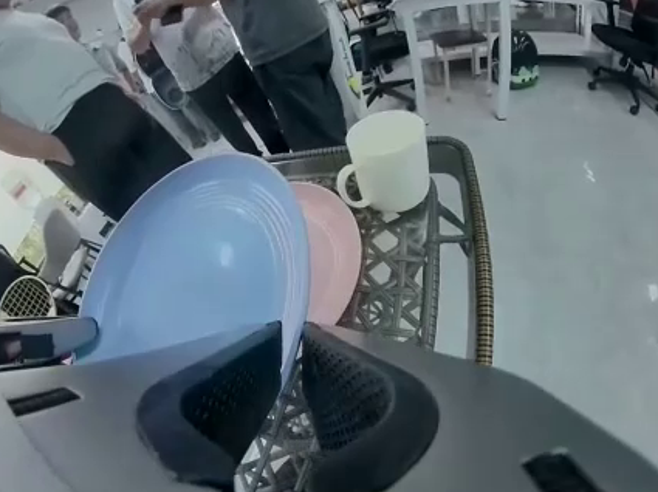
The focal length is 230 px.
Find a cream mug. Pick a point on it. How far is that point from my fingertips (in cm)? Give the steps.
Where the fingertips would meet: pixel (282, 323), depth: about 10.7 cm
Cream mug: pixel (389, 161), depth: about 21.1 cm
Forward = object depth - fingertip depth = 21.1 - 10.7 = 10.4 cm
Right of the fingertips: about 9.5 cm
Down from the fingertips: about -10.2 cm
Distance = sqrt(forward^2 + right^2 + down^2) = sqrt(10.4^2 + 9.5^2 + (-10.2)^2) = 17.4 cm
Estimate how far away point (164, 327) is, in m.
0.16
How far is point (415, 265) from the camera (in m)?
0.23
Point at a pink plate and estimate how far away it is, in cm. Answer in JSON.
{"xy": [330, 252], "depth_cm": 25.1}
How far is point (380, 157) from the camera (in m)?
0.21
